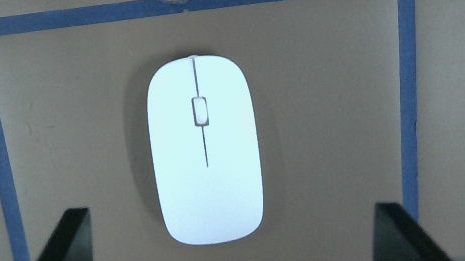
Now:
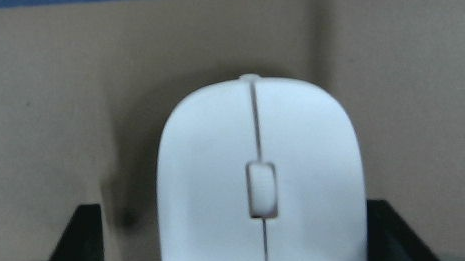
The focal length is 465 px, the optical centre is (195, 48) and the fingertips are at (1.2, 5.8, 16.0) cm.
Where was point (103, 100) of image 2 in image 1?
[116, 74]
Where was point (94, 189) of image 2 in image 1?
[112, 124]
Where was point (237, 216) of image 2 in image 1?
[188, 125]
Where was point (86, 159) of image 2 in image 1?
[108, 107]
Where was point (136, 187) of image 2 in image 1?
[135, 121]
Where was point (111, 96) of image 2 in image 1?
[121, 72]
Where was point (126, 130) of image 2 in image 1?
[129, 90]
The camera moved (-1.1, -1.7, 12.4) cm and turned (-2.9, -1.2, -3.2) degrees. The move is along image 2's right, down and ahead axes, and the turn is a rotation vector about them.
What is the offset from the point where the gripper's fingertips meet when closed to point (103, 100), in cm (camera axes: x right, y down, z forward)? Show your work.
In image 1: (116, 74)
Lens distortion: small
With the camera's turn undone = (116, 74) rotated by (2.9, 1.2, 3.2) degrees = (125, 46)
Shift in y = 46 - 100 = -54 px
Pixels from centre = 46 - 48 = -2 px
Depth = (focal length * move down - pixels from centre * move ahead) / shift = (465 * (-1.7) - (-2) * 12.4) / (-54) = (-790.5 - (-24.8)) / (-54) = -765.7 / (-54) = 14.2 cm
Right of the camera = (x - centre x) * depth / focal length = (103 - 195) * 14.2 / 465 = -2.8 cm
Down from the camera = (y - centre y) * depth / focal length = (100 - 48) * 14.2 / 465 = 1.6 cm
Offset = (right, down, depth) - fingertips = (-2.8, 1.6, 14.2) - (1.2, 5.8, 16.0) = (-4.0, -4.2, -1.8) cm
Would the fingertips close on that exact spot? no
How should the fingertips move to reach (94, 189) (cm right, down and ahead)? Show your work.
In image 1: (112, 124)
Lens distortion: small
With the camera's turn undone = (112, 124) rotated by (2.9, 1.2, 3.2) degrees = (119, 95)
Shift in y = 95 - 189 = -94 px
Pixels from centre = 95 - 48 = 47 px
Depth = (focal length * move down - pixels from centre * move ahead) / shift = (465 * (-1.7) - 47 * 12.4) / (-94) = (-790.5 - 582.8) / (-94) = -1373.3 / (-94) = 14.6 cm
Right of the camera = (x - centre x) * depth / focal length = (94 - 195) * 14.6 / 465 = -3.2 cm
Down from the camera = (y - centre y) * depth / focal length = (189 - 48) * 14.6 / 465 = 4.4 cm
Offset = (right, down, depth) - fingertips = (-3.2, 4.4, 14.6) - (1.2, 5.8, 16.0) = (-4.4, -1.4, -1.4) cm
Would the fingertips close on that exact spot? maybe
